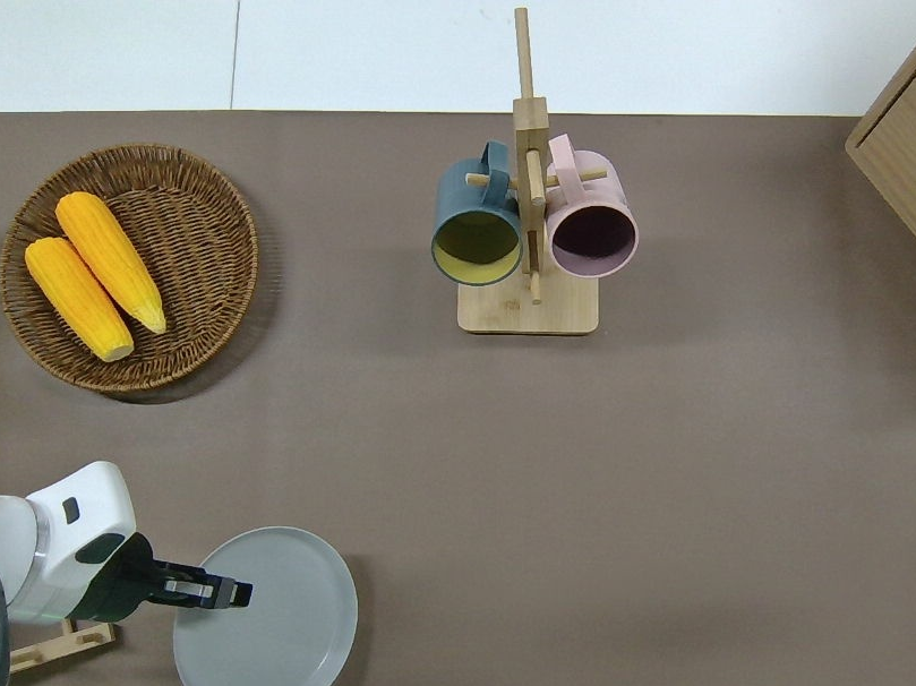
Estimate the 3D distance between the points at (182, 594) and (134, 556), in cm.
5.7
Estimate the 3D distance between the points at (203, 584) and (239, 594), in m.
0.09
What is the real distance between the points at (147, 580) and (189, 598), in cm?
6.8
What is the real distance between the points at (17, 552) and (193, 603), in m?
0.17
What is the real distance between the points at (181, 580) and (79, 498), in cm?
12.5
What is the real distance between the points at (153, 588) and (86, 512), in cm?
9.8
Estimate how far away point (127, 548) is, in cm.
61.4
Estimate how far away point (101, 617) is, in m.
0.61
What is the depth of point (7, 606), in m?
0.53
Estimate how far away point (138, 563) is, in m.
0.62
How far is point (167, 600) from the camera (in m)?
0.66
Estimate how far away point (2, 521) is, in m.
0.53
